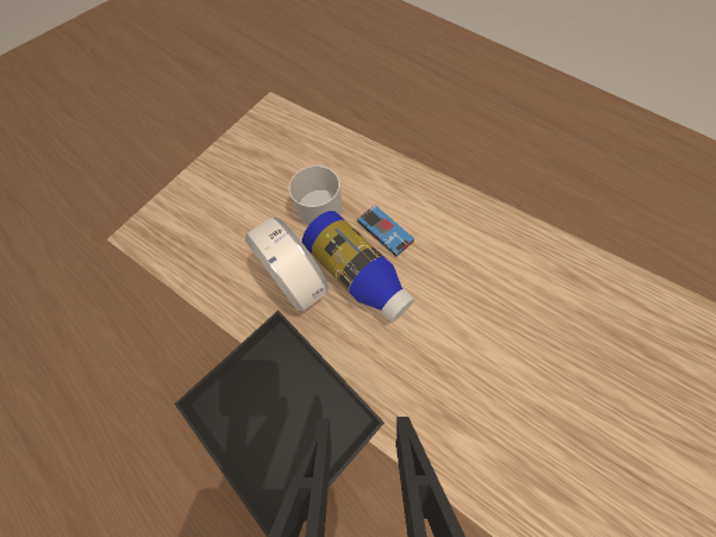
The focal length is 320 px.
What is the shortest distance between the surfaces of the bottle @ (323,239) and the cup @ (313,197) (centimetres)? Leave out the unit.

1

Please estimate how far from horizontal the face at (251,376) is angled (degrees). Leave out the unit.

0

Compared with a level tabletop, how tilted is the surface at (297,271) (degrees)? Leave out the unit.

41

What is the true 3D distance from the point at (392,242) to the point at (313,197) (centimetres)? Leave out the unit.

11

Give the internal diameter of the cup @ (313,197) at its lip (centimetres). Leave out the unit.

5

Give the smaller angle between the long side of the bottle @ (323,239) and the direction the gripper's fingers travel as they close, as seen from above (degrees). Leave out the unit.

49

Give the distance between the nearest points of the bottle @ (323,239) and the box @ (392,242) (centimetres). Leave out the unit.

2

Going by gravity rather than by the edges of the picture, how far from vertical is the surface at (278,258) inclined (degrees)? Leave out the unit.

73

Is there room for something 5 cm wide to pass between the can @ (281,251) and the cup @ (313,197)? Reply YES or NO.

NO

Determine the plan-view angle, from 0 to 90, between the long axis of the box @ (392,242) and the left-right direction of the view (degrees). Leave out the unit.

47

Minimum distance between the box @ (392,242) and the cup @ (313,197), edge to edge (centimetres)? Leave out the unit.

2

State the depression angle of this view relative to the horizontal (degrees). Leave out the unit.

66

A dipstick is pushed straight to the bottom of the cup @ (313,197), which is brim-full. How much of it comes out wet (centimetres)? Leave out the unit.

4

